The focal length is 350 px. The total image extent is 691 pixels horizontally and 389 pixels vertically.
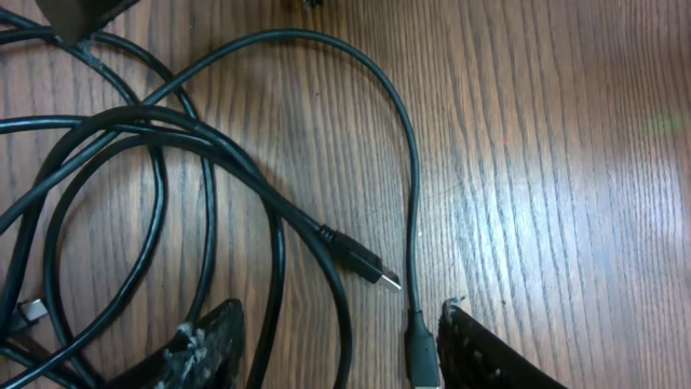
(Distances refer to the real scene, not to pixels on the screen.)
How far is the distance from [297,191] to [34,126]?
0.371 feet

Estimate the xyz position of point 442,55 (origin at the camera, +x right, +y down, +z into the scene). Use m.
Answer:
(0.052, -0.076, 0.190)

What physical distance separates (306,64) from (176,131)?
7.0 cm

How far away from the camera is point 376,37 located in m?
0.182

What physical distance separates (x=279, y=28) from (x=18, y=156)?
0.129 metres

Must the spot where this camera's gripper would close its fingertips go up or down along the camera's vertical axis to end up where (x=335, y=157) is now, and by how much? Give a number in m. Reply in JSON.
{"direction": "up", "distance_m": 0.053}

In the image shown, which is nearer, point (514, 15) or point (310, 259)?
point (310, 259)

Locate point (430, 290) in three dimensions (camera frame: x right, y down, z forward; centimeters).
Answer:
(4.4, 5.0, 18.6)

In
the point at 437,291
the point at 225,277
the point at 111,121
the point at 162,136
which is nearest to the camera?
the point at 111,121

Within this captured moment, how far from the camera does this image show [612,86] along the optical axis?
21.1cm

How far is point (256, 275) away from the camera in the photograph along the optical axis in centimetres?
16.9

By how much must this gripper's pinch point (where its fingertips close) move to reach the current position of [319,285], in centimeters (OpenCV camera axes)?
(-1.3, 1.1, 7.9)

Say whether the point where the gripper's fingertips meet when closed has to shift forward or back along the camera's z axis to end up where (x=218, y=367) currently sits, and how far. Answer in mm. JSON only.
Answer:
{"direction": "back", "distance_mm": 17}

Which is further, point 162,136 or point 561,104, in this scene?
point 561,104

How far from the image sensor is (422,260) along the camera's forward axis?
0.608ft

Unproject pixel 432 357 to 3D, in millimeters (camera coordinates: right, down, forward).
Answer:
(44, 83, 178)

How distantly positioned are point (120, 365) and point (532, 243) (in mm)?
218

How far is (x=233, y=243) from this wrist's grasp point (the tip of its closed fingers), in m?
0.090

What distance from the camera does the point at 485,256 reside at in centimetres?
19.2

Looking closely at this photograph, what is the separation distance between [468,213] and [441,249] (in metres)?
0.025

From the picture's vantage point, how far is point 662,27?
0.219 m

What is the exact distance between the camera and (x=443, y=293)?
7.37 inches

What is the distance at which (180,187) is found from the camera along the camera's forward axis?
0.163m

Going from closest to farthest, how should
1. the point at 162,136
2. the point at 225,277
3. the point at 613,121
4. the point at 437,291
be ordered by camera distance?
1. the point at 162,136
2. the point at 225,277
3. the point at 437,291
4. the point at 613,121

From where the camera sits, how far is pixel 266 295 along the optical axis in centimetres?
17.0

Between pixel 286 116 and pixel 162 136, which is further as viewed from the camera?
pixel 286 116

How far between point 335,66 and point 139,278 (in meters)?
0.137
